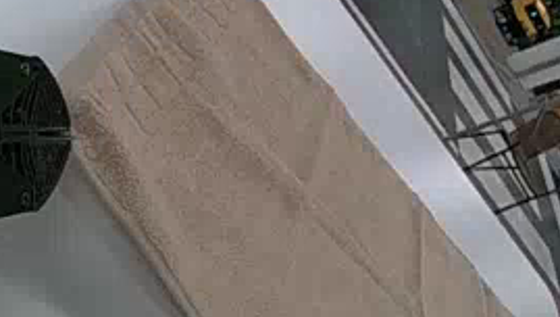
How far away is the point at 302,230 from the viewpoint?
39.0 centimetres

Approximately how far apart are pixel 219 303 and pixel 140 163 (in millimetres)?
103

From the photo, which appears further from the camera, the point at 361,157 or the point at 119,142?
the point at 361,157

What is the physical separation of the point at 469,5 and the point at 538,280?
23.089ft

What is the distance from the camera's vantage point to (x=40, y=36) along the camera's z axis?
24.8 cm

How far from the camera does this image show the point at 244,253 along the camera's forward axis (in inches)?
12.78

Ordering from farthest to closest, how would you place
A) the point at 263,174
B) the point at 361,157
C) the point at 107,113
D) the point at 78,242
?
the point at 361,157 > the point at 263,174 > the point at 107,113 > the point at 78,242

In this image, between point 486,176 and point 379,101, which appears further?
point 486,176

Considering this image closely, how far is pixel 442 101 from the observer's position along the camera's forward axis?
13.775 ft

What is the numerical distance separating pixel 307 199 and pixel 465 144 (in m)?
4.072

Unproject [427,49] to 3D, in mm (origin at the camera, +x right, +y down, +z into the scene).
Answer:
(1388, -1047, 4447)

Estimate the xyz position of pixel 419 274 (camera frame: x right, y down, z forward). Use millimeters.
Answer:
(153, 129, 536)

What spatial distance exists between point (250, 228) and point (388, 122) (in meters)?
0.355

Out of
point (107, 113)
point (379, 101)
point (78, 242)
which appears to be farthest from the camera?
point (379, 101)

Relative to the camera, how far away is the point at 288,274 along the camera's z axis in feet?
1.169

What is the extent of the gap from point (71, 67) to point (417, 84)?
12.431ft

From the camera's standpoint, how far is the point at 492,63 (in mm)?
6869

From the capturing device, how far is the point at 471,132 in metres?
3.757

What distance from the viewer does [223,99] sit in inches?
14.20

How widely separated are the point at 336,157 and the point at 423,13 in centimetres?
489.6

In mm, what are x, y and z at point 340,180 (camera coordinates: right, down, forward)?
(59, 21, 468)

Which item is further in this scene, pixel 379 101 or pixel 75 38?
pixel 379 101

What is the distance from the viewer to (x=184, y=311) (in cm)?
26.9
